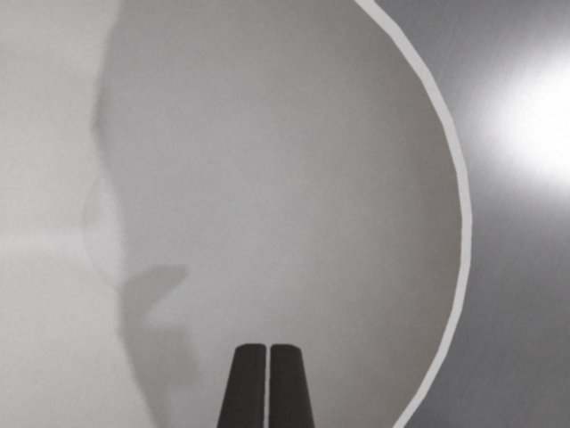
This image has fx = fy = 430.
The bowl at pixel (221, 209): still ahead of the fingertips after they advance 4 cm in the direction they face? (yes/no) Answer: yes
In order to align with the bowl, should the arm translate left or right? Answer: My answer: left.
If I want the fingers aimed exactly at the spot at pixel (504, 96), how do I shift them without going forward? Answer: Go 9.7 cm to the right and 3.1 cm up.
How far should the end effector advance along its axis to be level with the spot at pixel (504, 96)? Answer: Estimated 11.9 cm.
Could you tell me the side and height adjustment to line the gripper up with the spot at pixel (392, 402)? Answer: Roughly 3.4 cm to the right and 4.1 cm down.
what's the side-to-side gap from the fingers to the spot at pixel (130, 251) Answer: Should be 4.8 cm to the left.
